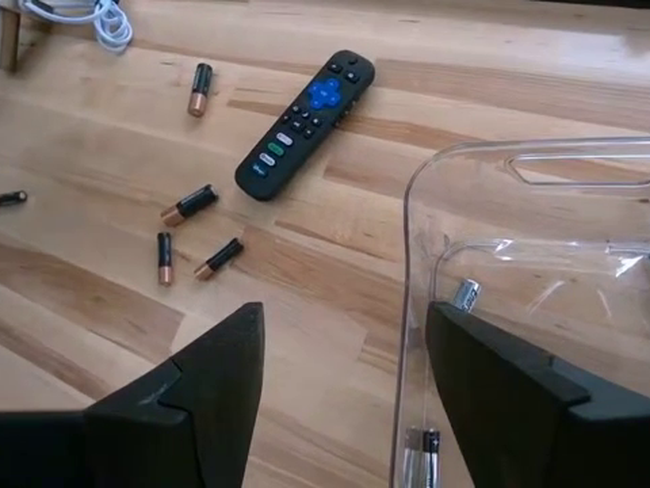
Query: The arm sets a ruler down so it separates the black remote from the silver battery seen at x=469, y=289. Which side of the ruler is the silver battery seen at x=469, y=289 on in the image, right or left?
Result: Right.
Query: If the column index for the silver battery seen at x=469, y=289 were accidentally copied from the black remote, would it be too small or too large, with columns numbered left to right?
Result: Too small.
